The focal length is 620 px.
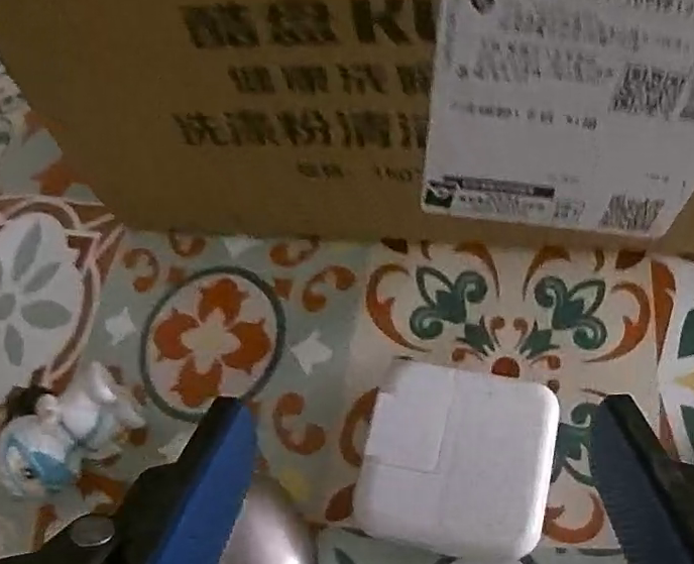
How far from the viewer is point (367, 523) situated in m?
0.135

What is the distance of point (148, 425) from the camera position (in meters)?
0.185

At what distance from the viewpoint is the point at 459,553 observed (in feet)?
0.430

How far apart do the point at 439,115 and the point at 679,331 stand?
10.1 cm

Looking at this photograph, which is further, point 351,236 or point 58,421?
point 351,236

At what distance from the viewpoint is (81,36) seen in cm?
13.5

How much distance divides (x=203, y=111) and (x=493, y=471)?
114 mm

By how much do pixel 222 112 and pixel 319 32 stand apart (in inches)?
1.55

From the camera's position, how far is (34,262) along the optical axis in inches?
8.87

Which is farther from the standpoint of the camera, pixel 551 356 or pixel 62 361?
pixel 62 361

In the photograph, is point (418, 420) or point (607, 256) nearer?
point (418, 420)

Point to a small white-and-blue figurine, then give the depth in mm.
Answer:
[61, 435], 163 mm

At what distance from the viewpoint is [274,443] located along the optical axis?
0.578ft

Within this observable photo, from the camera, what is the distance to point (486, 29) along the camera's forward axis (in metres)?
0.116

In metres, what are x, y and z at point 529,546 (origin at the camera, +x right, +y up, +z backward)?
(0.040, -0.061, -0.128)

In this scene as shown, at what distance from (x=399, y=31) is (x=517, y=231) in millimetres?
82

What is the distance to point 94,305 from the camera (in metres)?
0.210

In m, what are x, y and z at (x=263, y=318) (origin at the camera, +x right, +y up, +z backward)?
(-0.027, -0.012, -0.197)

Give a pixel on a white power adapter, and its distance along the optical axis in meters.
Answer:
(459, 475), 0.135 meters
